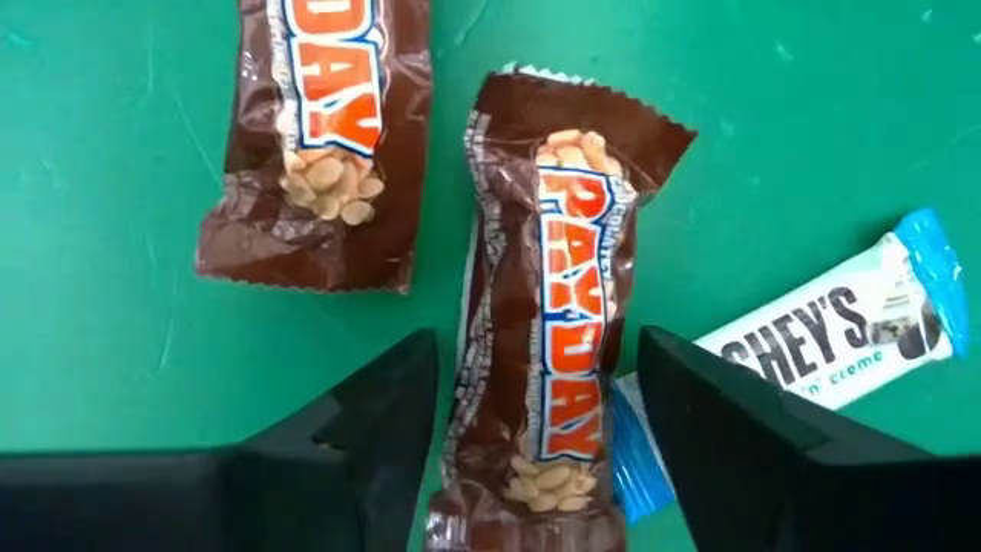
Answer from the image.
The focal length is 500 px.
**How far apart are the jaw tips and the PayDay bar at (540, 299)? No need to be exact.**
1 in

